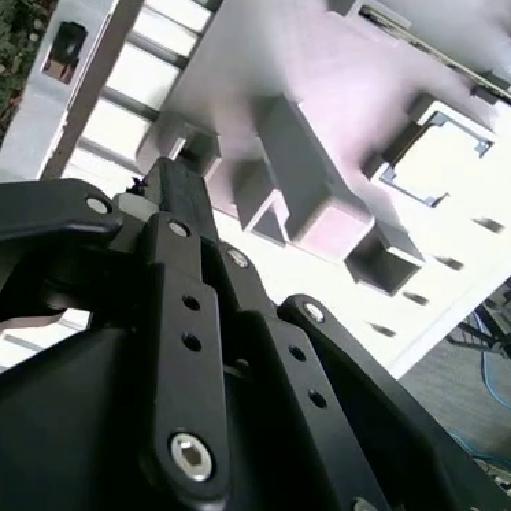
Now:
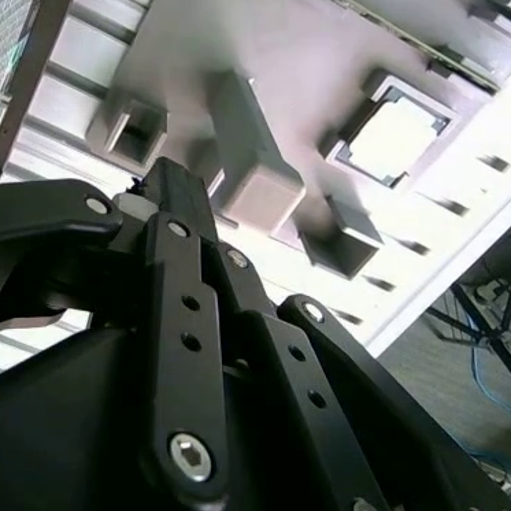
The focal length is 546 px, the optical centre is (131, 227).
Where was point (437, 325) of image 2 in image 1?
hidden
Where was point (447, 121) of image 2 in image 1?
[490, 144]
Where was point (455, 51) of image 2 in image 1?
[500, 78]
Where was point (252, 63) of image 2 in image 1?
[301, 88]
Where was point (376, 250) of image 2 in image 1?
[418, 268]
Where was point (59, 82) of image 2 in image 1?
[114, 106]
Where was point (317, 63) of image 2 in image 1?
[364, 88]
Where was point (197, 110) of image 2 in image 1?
[247, 132]
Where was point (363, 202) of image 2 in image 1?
[401, 220]
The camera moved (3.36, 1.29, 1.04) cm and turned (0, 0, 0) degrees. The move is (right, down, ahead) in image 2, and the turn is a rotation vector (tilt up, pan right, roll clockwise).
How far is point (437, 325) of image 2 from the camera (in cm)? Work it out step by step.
In image 1: hidden, so can't triangulate
Estimated depth ≈ 150.3 cm
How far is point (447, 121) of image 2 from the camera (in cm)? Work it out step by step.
In image 1: (490, 144)
Lens distortion: too large to triangulate
Estimated depth ≈ 33.8 cm
